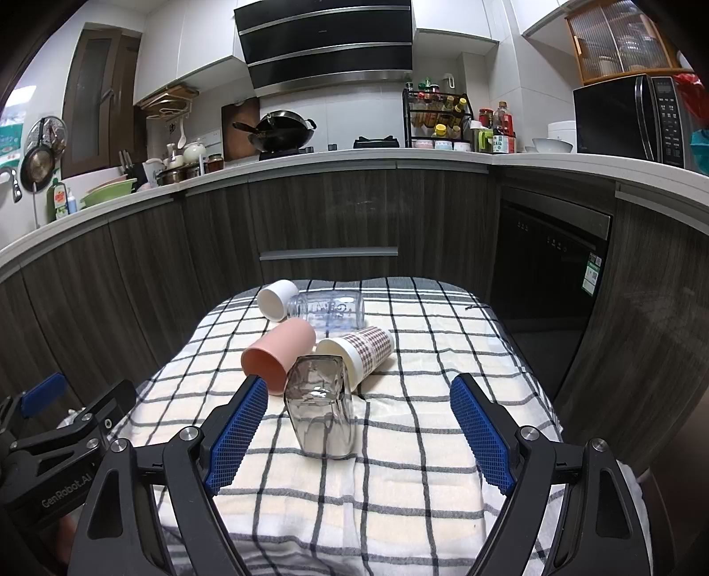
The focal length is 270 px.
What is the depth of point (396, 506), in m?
0.20
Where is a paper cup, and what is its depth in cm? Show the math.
Location: (274, 297)
Edges: (265, 317), (286, 280)
Apparent size = √((286 − 265)² + (317 − 280)²) = 43 px
Real size ≈ 8.4 cm
Depth = focal length × real size / apparent size = 270 × 8.4 / 43 = 52.7 cm
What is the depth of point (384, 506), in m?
0.20
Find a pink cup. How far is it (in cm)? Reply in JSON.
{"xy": [269, 359], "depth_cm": 33.3}
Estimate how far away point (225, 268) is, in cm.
117.5
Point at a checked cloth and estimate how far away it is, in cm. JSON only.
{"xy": [410, 507], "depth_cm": 19.6}
